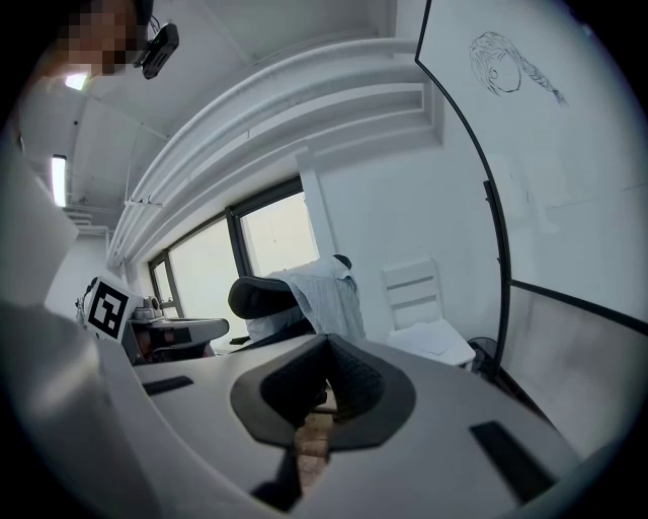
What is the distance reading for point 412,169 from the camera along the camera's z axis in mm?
822

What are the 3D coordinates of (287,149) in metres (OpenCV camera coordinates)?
(-0.293, -0.810, 0.945)

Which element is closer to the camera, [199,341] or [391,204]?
[199,341]

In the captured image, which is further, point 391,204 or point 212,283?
point 212,283

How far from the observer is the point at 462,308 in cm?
81.7

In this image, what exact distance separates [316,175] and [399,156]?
22.31 inches

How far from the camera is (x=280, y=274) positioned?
0.293m

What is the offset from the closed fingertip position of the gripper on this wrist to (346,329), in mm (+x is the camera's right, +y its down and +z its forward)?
(44, 77, 168)

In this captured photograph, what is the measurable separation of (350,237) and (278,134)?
0.955m

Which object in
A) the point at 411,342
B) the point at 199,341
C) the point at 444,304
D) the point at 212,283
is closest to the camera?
the point at 199,341

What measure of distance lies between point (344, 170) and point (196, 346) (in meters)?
1.082

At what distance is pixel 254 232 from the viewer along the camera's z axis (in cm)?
141.6

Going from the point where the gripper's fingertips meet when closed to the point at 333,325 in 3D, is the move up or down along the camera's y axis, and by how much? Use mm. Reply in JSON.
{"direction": "down", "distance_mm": 66}

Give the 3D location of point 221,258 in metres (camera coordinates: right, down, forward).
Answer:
(-1.195, -0.024, 1.517)

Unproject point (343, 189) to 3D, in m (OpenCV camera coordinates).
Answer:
(0.105, -0.467, 0.931)

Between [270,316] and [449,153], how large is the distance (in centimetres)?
134.2

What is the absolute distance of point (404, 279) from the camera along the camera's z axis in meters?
0.894

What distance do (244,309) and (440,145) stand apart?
1397mm

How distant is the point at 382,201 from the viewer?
34.89 inches

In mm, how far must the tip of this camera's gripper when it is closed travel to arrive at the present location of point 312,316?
169

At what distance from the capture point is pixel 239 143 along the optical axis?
0.873 meters

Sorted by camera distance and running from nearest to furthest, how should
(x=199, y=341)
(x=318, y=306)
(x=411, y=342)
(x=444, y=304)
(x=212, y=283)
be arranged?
(x=199, y=341) → (x=318, y=306) → (x=411, y=342) → (x=444, y=304) → (x=212, y=283)

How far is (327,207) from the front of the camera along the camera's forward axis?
964mm

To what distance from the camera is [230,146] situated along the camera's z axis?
2.825ft

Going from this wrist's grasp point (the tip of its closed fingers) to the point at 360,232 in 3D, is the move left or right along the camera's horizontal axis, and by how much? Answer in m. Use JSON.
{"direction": "right", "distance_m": 0.217}

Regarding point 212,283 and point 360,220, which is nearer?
point 360,220

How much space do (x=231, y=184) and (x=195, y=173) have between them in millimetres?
378
